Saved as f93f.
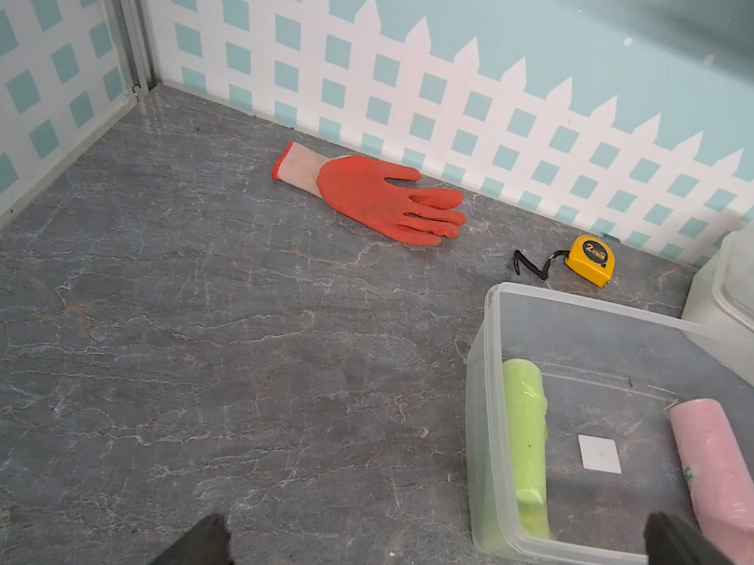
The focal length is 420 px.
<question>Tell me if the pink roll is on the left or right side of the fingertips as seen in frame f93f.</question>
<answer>Right</answer>
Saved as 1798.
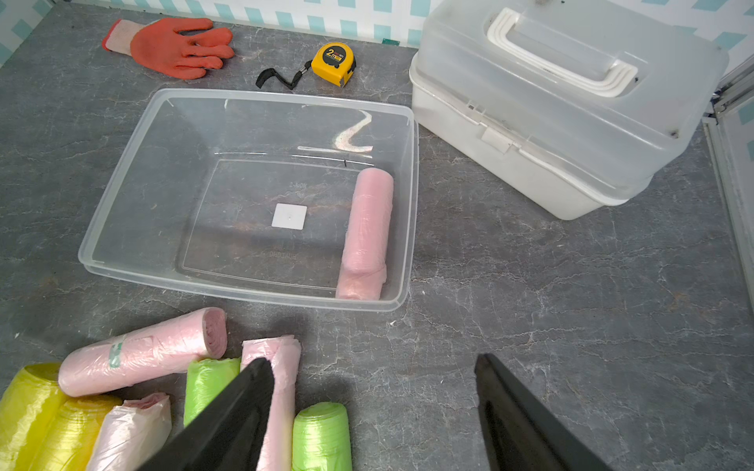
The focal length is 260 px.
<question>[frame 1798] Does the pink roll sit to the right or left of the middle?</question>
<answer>Left</answer>
